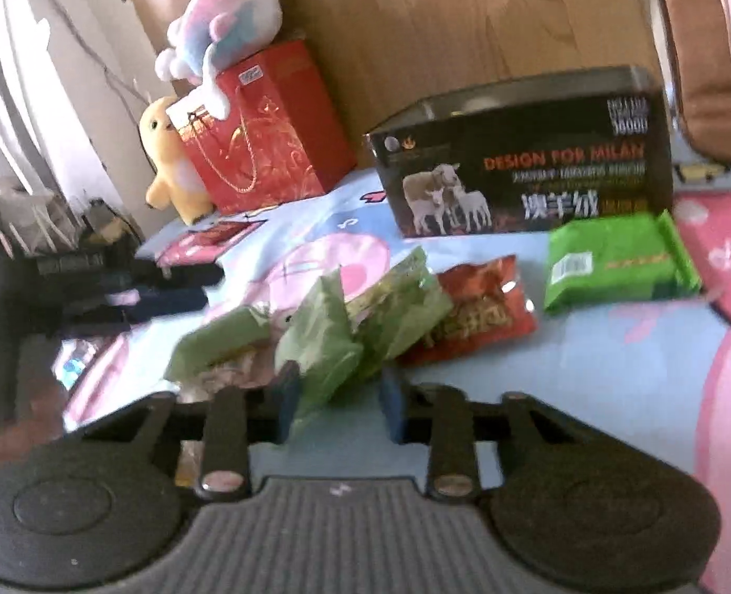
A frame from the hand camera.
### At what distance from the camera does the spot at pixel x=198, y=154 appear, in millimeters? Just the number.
497

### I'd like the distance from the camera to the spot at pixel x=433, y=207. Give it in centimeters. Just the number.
26.2

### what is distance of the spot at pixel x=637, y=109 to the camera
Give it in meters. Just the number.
0.152

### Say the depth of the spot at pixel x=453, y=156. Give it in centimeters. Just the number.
23.0

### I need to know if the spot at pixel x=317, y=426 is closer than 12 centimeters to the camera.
no

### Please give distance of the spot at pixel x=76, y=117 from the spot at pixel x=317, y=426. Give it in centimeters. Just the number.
80.1

